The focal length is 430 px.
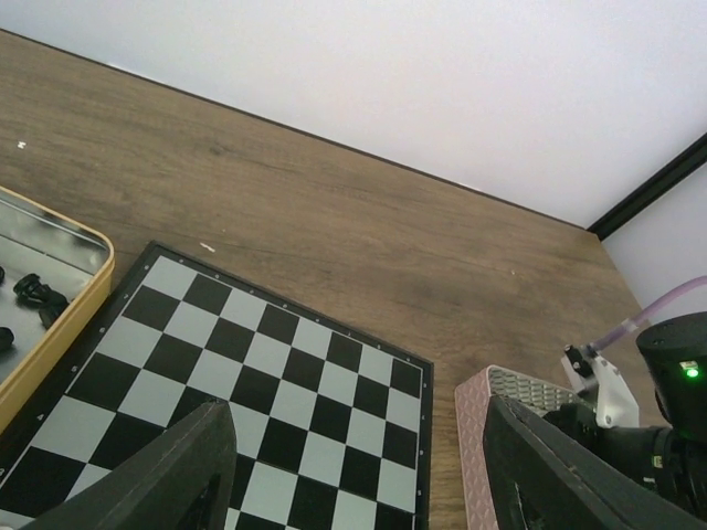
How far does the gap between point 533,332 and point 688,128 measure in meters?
0.494

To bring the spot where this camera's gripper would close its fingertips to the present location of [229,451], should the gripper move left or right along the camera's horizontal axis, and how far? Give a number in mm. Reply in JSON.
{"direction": "left", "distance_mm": 28}

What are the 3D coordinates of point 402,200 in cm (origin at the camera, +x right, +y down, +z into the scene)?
(6.2, -9.5, 60.5)

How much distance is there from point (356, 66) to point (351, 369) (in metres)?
0.399

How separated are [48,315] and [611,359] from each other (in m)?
0.653

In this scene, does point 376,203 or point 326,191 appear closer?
point 326,191

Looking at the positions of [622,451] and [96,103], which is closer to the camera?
[622,451]

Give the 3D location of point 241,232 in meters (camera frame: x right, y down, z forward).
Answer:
(-0.117, -0.036, 0.434)

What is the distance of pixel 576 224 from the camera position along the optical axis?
0.885m

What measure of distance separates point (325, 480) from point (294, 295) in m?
0.171

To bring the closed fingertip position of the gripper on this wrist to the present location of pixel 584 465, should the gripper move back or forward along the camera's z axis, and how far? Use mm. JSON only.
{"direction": "back", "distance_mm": 33}

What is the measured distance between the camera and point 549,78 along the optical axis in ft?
2.019

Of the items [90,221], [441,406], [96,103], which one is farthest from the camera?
[96,103]

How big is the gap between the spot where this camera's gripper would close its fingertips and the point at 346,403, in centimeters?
26.6

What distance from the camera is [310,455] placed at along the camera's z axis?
311 millimetres

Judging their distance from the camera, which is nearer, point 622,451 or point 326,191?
point 622,451

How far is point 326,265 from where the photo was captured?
46.0 cm

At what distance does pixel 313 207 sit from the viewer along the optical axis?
50.8 centimetres

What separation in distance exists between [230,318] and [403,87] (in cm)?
41.6

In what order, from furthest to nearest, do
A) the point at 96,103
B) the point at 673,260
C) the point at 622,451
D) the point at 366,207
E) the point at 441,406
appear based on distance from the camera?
the point at 673,260
the point at 366,207
the point at 96,103
the point at 441,406
the point at 622,451

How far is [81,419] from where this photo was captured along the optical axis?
10.24 inches

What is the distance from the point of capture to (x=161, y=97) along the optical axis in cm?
50.4

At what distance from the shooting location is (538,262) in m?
0.678

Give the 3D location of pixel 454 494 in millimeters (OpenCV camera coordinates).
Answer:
(82, 191, 364)

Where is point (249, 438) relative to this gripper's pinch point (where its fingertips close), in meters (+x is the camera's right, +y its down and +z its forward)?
(-0.076, 0.083, 0.203)

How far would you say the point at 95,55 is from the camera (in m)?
0.511

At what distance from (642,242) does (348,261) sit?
25.80 inches
